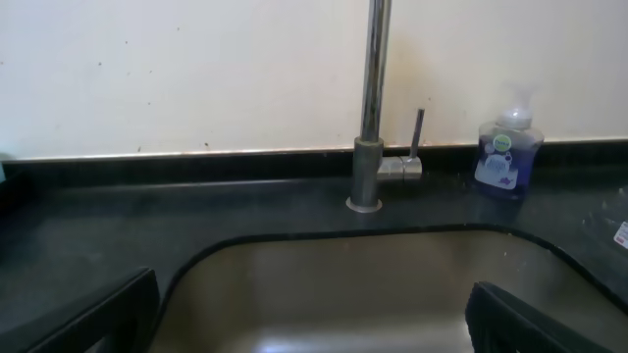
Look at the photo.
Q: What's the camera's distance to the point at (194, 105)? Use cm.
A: Somewhere near 45.4 centimetres.
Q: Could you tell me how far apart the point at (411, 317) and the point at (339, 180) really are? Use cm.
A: Looks like 21.6 centimetres.
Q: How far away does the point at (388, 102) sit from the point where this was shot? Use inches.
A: 19.1 inches or so.
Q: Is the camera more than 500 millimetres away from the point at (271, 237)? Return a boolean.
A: false
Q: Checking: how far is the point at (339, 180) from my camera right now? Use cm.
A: I'd say 49.7 centimetres.
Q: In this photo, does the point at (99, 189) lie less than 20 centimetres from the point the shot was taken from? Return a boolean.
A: false
